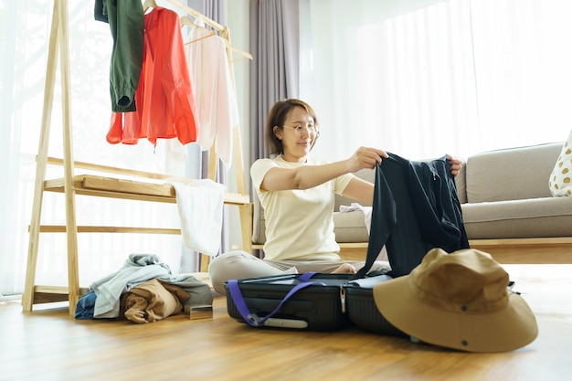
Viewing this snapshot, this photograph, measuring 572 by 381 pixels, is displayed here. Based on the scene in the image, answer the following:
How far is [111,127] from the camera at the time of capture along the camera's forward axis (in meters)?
2.36

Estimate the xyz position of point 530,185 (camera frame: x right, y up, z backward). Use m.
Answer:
(1.37, 0.03, -2.74)

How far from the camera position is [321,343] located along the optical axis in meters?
1.11

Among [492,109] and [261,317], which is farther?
[492,109]

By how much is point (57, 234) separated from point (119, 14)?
51.3 inches

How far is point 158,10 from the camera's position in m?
2.28

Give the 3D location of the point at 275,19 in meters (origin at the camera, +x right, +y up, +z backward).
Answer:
(-0.09, 1.44, -4.13)

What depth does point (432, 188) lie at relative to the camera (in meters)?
1.52

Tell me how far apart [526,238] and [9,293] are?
2.50 meters

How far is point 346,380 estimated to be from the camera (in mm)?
799

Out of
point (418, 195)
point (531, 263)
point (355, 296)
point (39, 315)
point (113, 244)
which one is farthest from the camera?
point (113, 244)

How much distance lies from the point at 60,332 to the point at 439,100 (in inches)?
114

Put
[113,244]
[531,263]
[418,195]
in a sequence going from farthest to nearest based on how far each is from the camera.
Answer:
[113,244], [531,263], [418,195]

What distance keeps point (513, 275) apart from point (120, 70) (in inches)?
105

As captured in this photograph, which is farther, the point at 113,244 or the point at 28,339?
the point at 113,244

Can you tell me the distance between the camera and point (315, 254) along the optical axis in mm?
1808

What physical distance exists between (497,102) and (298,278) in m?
2.36

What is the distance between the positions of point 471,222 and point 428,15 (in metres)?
1.87

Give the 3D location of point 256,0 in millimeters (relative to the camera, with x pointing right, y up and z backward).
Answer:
(-263, 1683, -4332)

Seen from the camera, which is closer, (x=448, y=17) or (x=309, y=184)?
(x=309, y=184)

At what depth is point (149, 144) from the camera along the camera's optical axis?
10.7 feet

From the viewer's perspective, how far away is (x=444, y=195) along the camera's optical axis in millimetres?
1558

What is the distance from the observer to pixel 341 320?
1243mm
